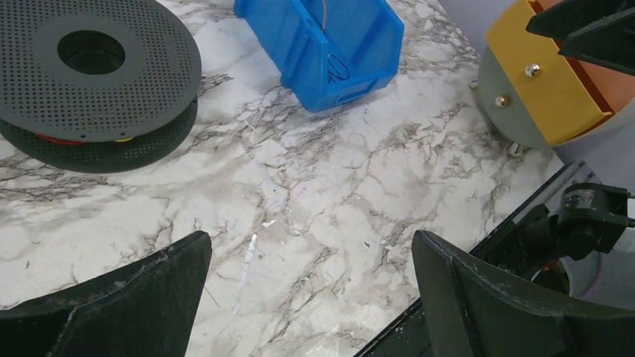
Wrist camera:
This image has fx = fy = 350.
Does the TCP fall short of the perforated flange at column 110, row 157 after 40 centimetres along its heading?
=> nope
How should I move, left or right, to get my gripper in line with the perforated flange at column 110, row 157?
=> left
